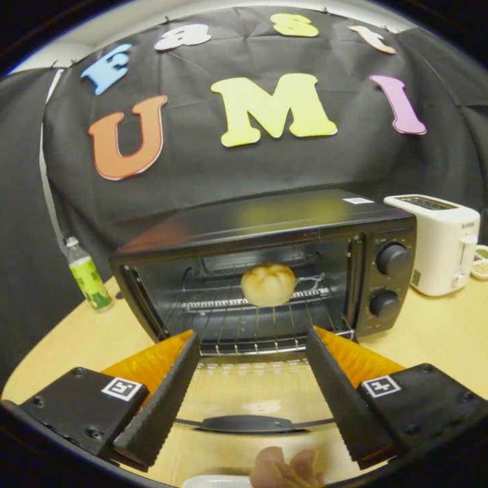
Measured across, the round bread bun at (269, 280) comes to 6 cm.
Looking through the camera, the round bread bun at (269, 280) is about 26 cm away.
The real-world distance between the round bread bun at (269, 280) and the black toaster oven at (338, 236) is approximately 11 cm.
